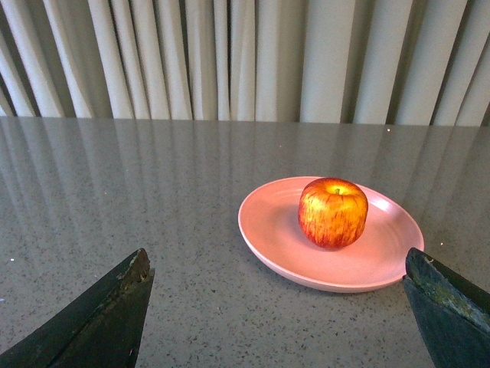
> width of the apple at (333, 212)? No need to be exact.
about 0.07 m
